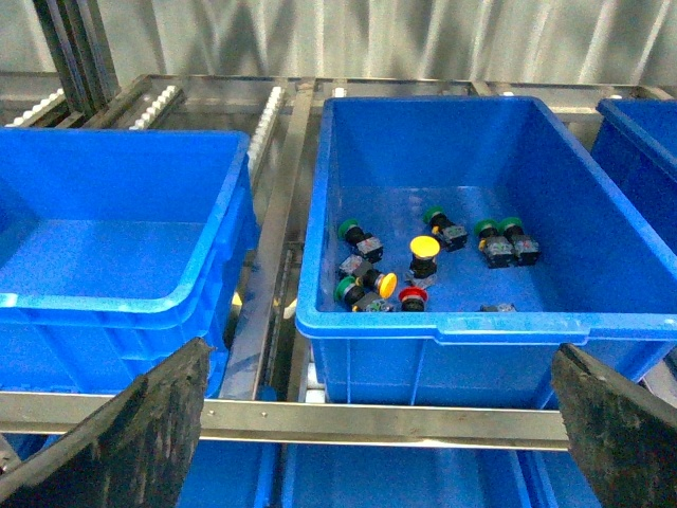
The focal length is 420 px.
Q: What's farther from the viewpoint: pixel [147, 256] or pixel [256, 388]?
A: pixel [147, 256]
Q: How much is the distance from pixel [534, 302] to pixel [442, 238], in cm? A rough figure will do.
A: 16 centimeters
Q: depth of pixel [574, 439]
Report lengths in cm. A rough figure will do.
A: 9 centimeters
